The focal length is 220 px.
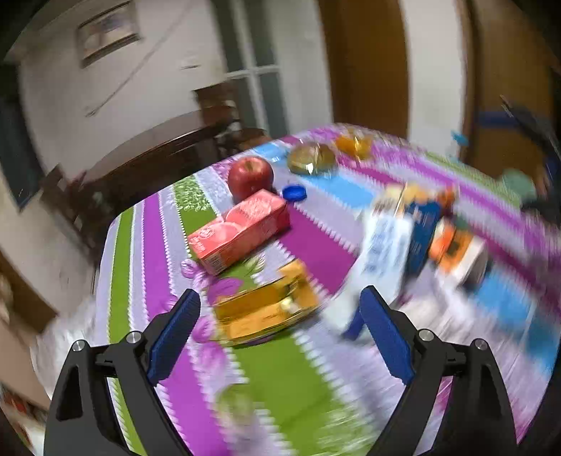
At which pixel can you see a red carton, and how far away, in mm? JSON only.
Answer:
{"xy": [239, 232], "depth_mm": 262}

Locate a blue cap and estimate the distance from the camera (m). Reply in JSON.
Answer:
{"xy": [294, 192], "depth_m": 0.362}

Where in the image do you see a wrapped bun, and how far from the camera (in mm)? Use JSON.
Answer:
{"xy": [311, 158], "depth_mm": 405}

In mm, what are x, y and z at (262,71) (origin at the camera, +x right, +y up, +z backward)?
(-201, 1791, -2047)

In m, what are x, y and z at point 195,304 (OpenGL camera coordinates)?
(-0.042, -0.037, -0.098)

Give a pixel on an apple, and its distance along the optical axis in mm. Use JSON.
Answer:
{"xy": [250, 174], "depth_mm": 343}

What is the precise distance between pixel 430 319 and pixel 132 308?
1.110 feet

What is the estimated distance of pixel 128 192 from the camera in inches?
40.86

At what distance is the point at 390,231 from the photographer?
18.1cm

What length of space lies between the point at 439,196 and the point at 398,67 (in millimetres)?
1867

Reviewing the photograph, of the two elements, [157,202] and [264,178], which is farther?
[157,202]

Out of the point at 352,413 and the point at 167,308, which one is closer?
the point at 352,413

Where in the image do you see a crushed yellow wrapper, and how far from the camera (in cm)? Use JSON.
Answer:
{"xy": [250, 316], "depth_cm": 19.9}

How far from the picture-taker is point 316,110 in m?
2.24

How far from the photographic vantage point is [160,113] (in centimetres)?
169.3

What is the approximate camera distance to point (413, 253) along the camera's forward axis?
0.20 metres

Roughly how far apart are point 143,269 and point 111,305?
0.08 m

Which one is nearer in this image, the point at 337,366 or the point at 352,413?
the point at 352,413

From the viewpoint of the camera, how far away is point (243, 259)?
27.7 centimetres

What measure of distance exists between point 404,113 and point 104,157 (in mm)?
2357

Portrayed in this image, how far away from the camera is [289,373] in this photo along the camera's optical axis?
161 mm

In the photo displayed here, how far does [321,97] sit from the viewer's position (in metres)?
2.07
